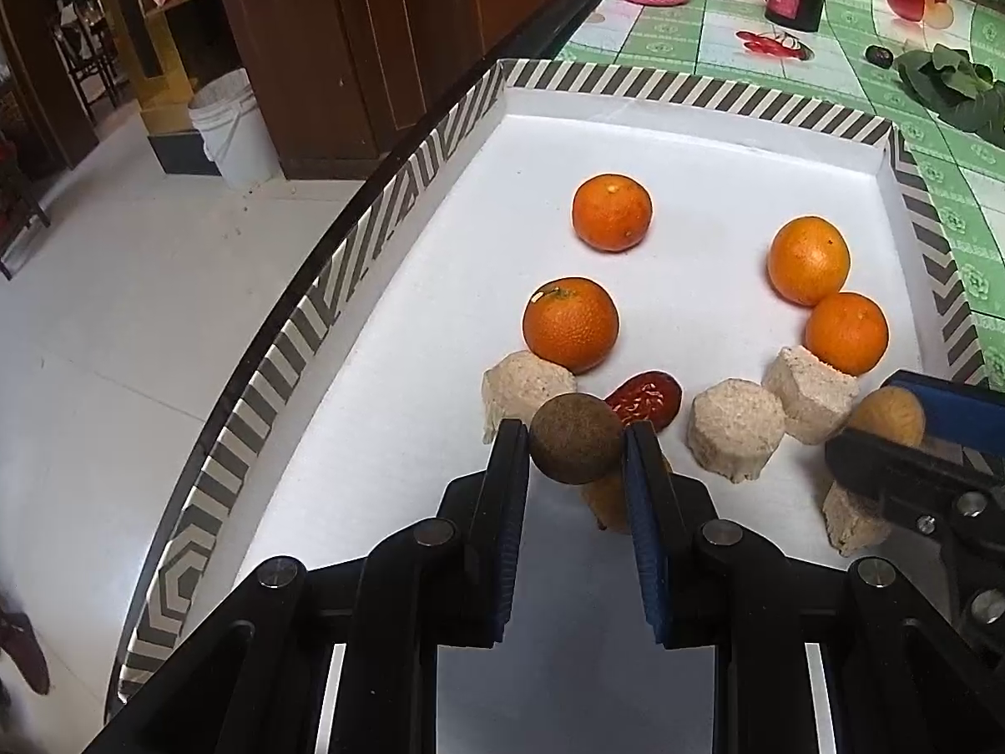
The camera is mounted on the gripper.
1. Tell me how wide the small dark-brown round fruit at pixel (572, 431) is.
Approximately 21 mm.
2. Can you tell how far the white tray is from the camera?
Approximately 104 mm.
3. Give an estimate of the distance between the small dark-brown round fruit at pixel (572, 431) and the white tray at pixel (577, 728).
Approximately 83 mm.
